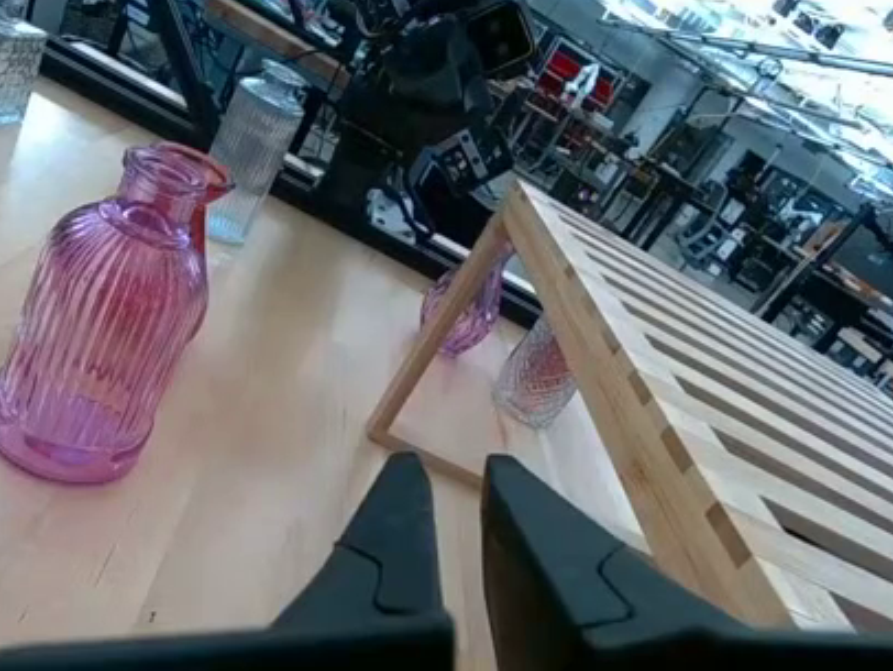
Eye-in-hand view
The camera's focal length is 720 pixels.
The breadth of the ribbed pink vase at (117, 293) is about 2.3 inches.
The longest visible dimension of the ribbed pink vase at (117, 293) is 5.3 inches.
